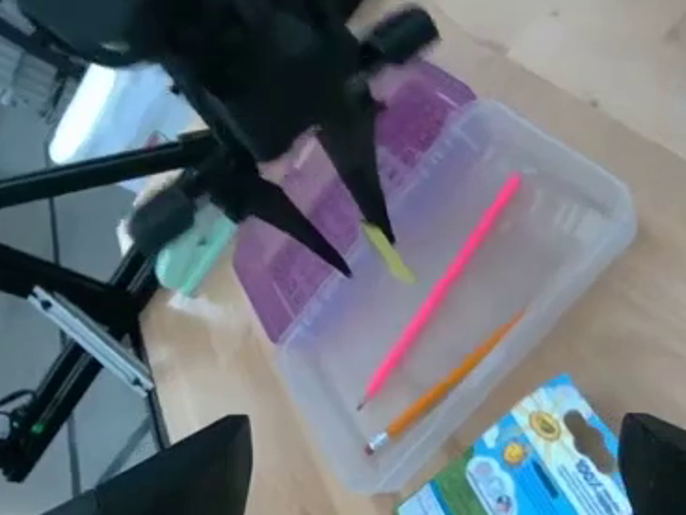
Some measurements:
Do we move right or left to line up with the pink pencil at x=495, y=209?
Right
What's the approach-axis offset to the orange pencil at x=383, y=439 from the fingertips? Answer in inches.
Approx. 8.8 in
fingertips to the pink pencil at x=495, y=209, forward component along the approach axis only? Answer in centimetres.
Approx. 26.6 cm
